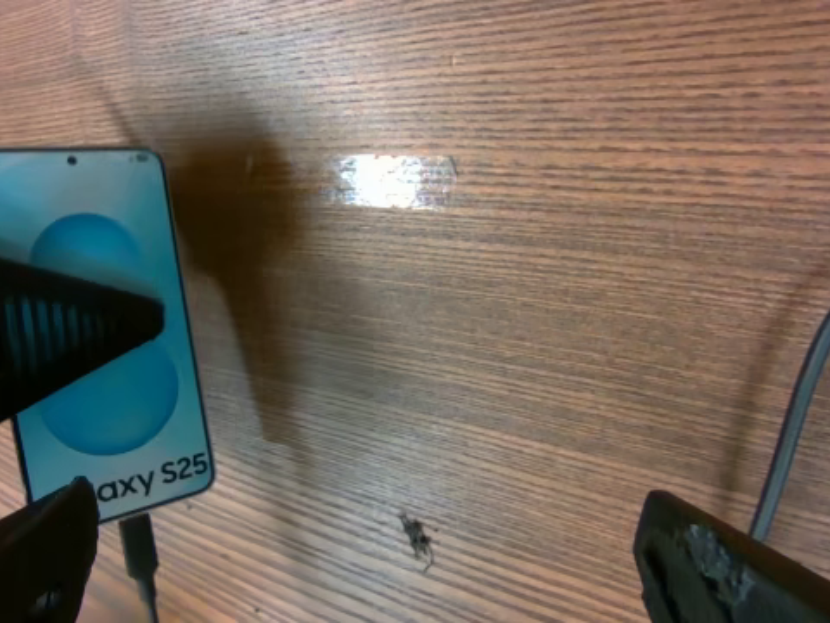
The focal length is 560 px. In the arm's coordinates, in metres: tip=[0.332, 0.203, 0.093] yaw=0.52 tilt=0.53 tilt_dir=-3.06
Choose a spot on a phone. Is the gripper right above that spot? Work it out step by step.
Phone: at (71, 205)
Where the gripper would land: (518, 358)
Gap right in the image: about -0.140 m
Gap up in the image: about 0.049 m
Image right, in the arm's axes = (cos(yaw), sin(yaw)) = (cos(0.52), sin(0.52)) = (0.868, 0.497)
Image up, in the arm's axes = (-sin(yaw), cos(yaw)) = (-0.497, 0.868)
Move = gap right * image right + gap up * image up = -0.140 * (0.868, 0.497) + 0.049 * (-0.497, 0.868) = (-0.146, -0.027) m
New position = tip + move = (0.332, 0.203) + (-0.146, -0.027) = (0.186, 0.176) m
Distance to move = sqrt((-0.146)^2 + (-0.027)^2) = 0.148 m
Lined up (within 0.02 m)? 0.148 >= 0.02, so no
